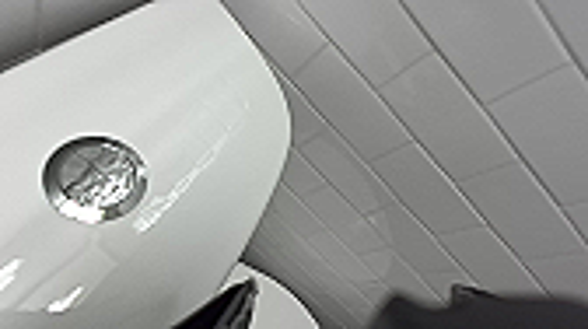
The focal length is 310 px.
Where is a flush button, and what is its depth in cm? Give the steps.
Position in the image: (96, 176)
Edges: (94, 138), (94, 222)
Span in pixels = 222 − 138 = 84 px
True span ≈ 5.8 cm
Depth = focal length × true span / span in pixels = 310 × 5.8 / 84 = 21.4 cm
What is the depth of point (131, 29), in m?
0.259
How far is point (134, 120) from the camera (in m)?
0.234
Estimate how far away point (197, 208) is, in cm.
24.0
